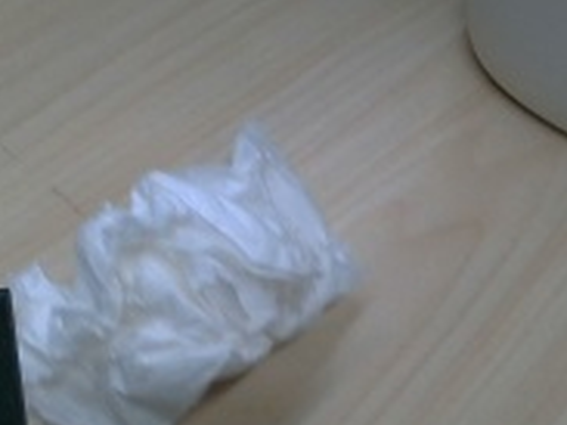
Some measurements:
(1) Estimate the distance that separates the surface at (305, 48) and the surface at (85, 206). No need to be exact. Reply in plain English.
Solution: Just about 10 centimetres.
(2) Can you tell me whether the surface at (23, 262) or the surface at (305, 48) is closer to the camera? Reply in plain English.
Solution: the surface at (23, 262)
(3) The surface at (305, 252) nearer to the lens than the surface at (85, 206)? Reply YES or NO.
Solution: YES
(4) Check whether the distance from the camera to the surface at (398, 336) is below 11 centimetres. Reply YES or NO.
Solution: NO
(5) Which one is more distant from the lens: the surface at (134, 54) or the surface at (457, 277)? Reply in plain English.
Solution: Looks like the surface at (134, 54).
